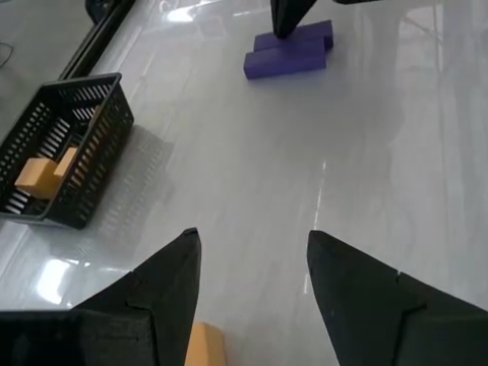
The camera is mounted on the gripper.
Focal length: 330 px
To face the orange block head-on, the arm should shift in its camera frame down.
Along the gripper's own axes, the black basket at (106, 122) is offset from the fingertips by 0.120 m to the left, 0.007 m up and 0.206 m forward.
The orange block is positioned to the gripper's left.
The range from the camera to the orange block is 0.181 m.
